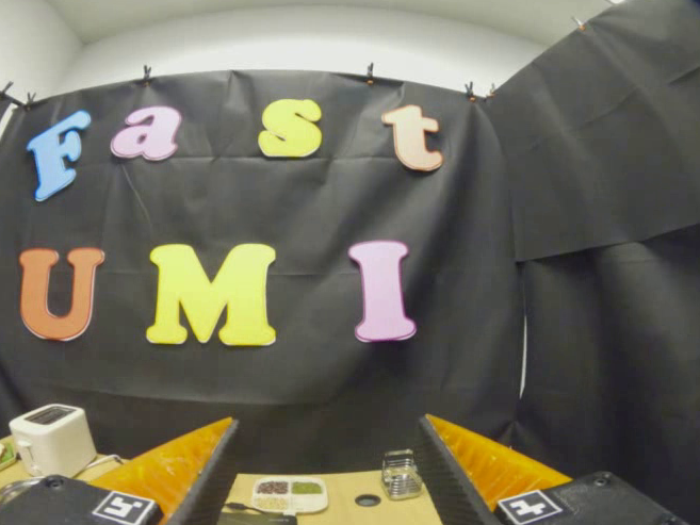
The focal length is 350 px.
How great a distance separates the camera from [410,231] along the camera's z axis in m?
0.914

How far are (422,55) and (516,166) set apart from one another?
1.099m

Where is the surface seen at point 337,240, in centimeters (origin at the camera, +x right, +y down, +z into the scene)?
(-3.2, -6.6, 88.3)

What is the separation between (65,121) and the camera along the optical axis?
768 mm

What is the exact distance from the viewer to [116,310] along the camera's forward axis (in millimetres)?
752

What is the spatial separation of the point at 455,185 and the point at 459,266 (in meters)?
0.271

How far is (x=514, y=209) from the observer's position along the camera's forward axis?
957mm

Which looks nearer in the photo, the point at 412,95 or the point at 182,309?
the point at 182,309

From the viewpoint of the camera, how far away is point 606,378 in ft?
1.837

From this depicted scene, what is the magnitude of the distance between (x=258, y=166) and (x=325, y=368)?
2.100 ft

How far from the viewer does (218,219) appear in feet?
2.772

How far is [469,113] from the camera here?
107.5cm

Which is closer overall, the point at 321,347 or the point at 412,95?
the point at 321,347

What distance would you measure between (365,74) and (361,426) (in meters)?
1.310

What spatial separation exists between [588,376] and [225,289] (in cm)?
92.5

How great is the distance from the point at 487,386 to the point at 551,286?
1.165ft

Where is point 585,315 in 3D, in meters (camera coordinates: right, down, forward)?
(0.563, 0.126, 0.663)

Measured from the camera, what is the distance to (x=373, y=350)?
84.1cm

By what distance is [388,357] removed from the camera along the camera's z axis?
0.847 meters

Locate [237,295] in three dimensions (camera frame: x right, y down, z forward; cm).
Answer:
(-28.1, 9.1, 81.6)
